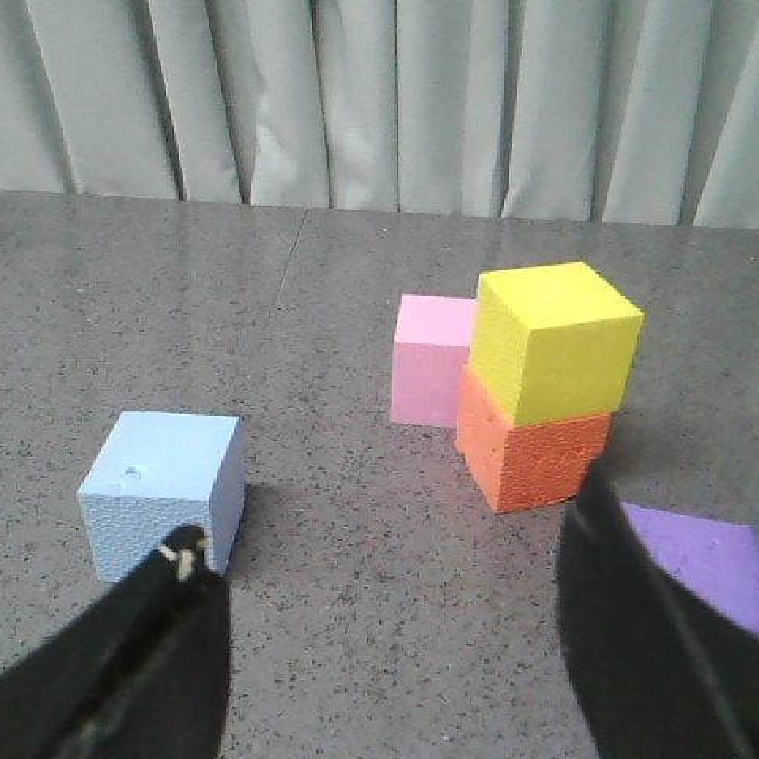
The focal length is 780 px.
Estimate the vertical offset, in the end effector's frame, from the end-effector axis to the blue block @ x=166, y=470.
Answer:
Move the gripper 104 millimetres down.
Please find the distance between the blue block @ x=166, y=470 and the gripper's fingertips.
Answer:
Close to 266 millimetres.
